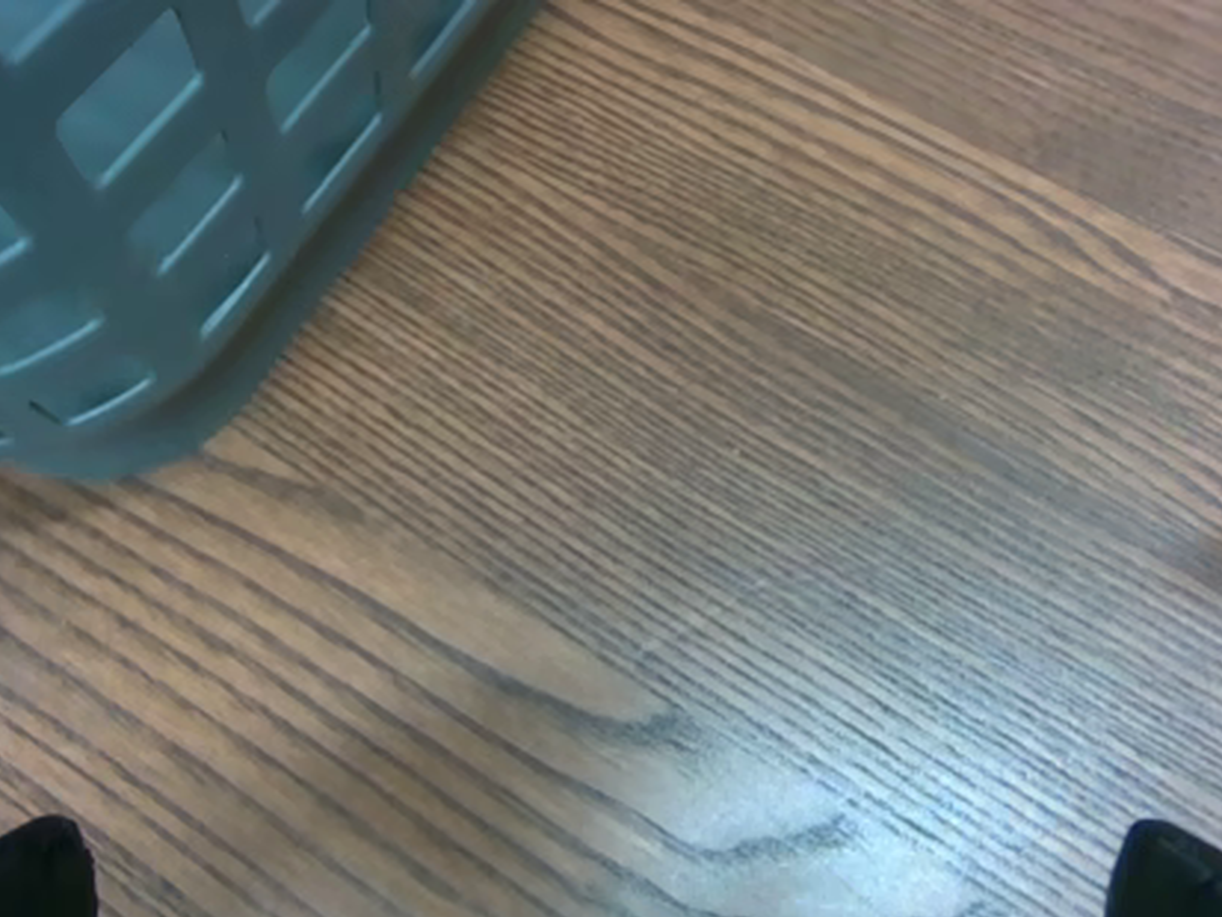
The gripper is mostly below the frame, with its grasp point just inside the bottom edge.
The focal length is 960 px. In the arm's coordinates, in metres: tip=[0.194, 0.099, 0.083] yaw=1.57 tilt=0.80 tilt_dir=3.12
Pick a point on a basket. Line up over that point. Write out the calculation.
Basket: pixel (39, 211)
Spot straight below the gripper: (571, 875)
Offset right in the picture ≈ -0.068 m
Offset up in the picture ≈ 0.077 m
Picture right, in the arm's axes = (cos(yaw), sin(yaw)) = (cos(1.57), sin(1.57)) = (0.001, 1.000)
Picture up, in the arm's axes = (-sin(yaw), cos(yaw)) = (-1.000, 0.001)
Move = offset right × picture right + offset up × picture up = -0.068 × (0.001, 1.000) + 0.077 × (-1.000, 0.001) = (-0.077, -0.068) m
Goal = tip + move = (0.194, 0.099) + (-0.077, -0.068) = (0.117, 0.031) m
Distance to move = √((-0.077)² + (-0.068)²) = 0.103 m
Already lined up (within 0.02 m)? 0.103 ≥ 0.02, so no
